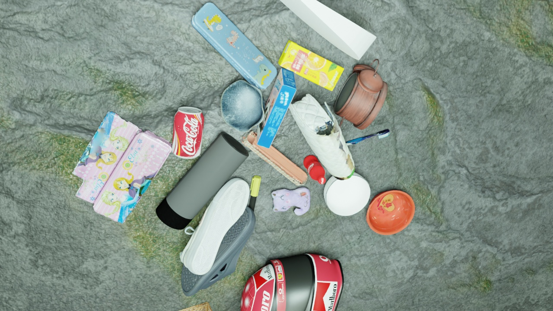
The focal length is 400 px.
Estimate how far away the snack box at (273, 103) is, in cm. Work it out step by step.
Edges: (291, 71), (261, 146)
True size across the line of sight ~ 17.5 cm
Apparent size = sqrt((291 - 261)**2 + (146 - 71)**2) = 81 px
Depth = focal length * true size / apparent size = 400 * 17.5 / 81 = 86.4 cm
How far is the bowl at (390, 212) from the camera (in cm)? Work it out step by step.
Edges: (366, 212), (415, 212)
True size across the line of sight ~ 12.6 cm
Apparent size = 415 - 366 = 49 px
Depth = focal length * true size / apparent size = 400 * 12.6 / 49 = 102.9 cm
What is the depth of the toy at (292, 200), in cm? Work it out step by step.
Edges: (273, 201), (310, 201)
True size across the line of sight ~ 9.3 cm
Apparent size = 310 - 273 = 37 px
Depth = focal length * true size / apparent size = 400 * 9.3 / 37 = 100.5 cm
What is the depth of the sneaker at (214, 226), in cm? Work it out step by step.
Edges: (243, 179), (190, 271)
True size across the line of sight ~ 25.3 cm
Apparent size = sqrt((243 - 190)**2 + (271 - 179)**2) = 106 px
Depth = focal length * true size / apparent size = 400 * 25.3 / 106 = 95.5 cm
